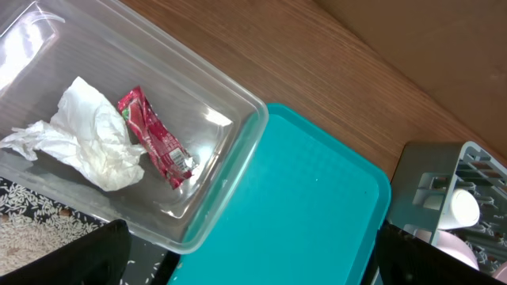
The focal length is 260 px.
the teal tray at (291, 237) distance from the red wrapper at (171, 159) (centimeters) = 22
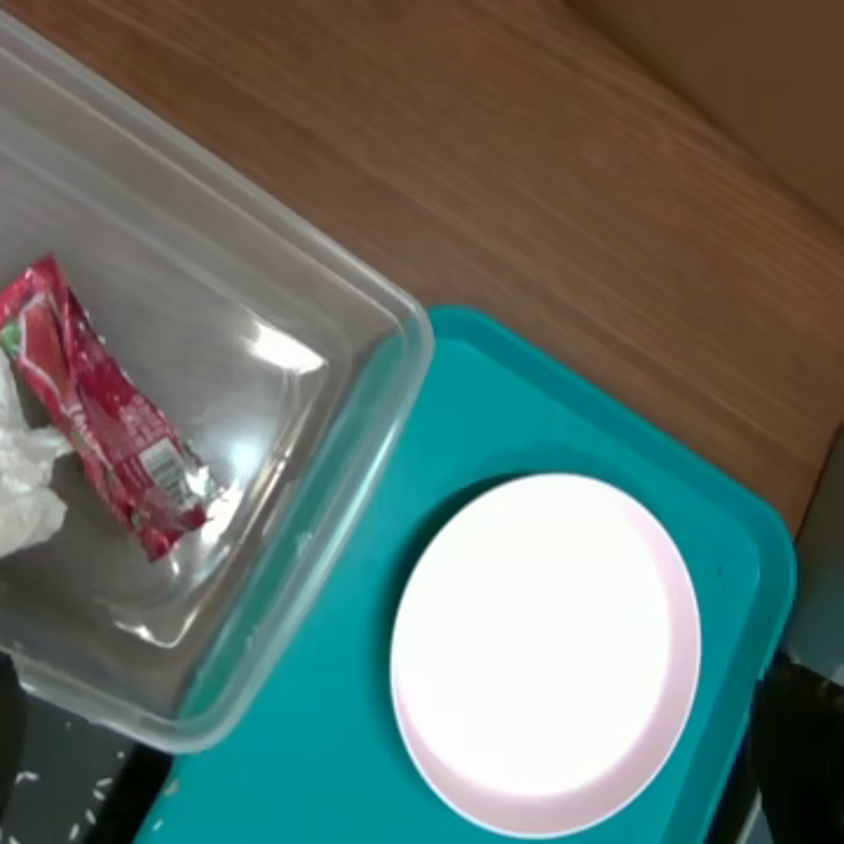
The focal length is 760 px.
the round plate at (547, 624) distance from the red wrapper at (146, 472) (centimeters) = 23
